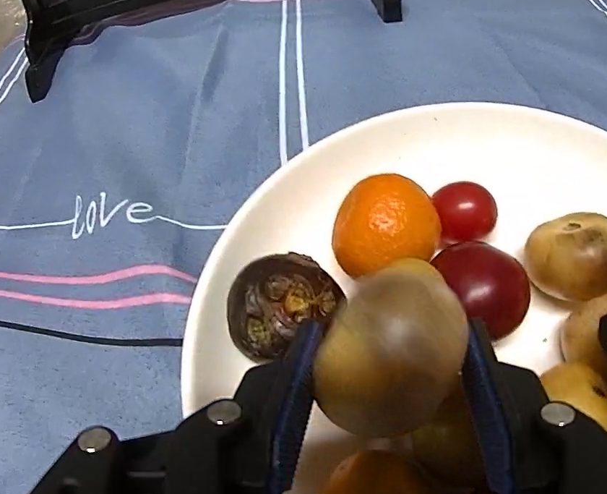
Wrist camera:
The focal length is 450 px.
Operator: Who's farther from the camera here, the point at (175,219) or the point at (279,272)?
Robot: The point at (175,219), by depth.
Operator: Does the point at (121,196) or the point at (93,356) sit farther from the camera?
Robot: My answer is the point at (121,196).
Operator: How far from the camera would you say the point at (234,16) is (millimetres)?
Robot: Its depth is about 370 mm.
Operator: Would you say the point at (60,247) sits under 170 mm away from the camera?
Robot: no
Operator: Is the gap between the camera and the point at (532,63) smaller than 200 mm?
Robot: no
Operator: how far between the point at (93,356) and the point at (175,219)
Use millimetres.
Robot: Looks like 84 mm.
Operator: Q: distance between the point at (121,196) and the point at (234,16) (millimetres)?
Robot: approx 231 mm
